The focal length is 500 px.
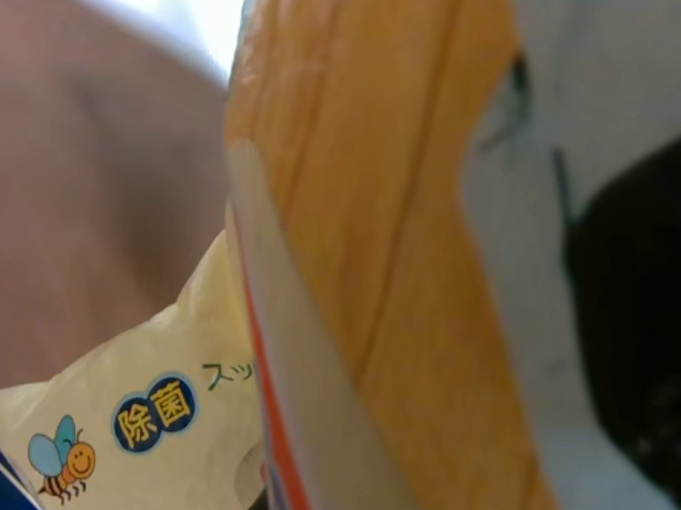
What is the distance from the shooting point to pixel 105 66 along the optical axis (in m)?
0.443

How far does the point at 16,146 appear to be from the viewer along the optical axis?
37.5 cm

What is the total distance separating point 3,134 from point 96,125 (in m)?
0.067

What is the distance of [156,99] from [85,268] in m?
0.178

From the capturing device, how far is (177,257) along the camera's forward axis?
1.372 ft

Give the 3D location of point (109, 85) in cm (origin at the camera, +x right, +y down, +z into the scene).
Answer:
(-20.0, -14.7, 44.0)

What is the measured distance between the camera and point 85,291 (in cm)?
36.6

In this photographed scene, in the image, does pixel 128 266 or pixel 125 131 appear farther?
pixel 125 131

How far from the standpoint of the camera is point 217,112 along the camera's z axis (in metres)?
0.498

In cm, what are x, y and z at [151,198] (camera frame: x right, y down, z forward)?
(-15.8, -4.7, 42.3)

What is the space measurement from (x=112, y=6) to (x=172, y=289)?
10.16 inches

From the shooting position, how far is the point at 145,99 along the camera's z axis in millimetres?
455

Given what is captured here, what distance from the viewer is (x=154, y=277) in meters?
0.400

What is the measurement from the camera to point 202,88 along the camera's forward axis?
0.498 metres

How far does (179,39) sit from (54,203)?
0.194 metres
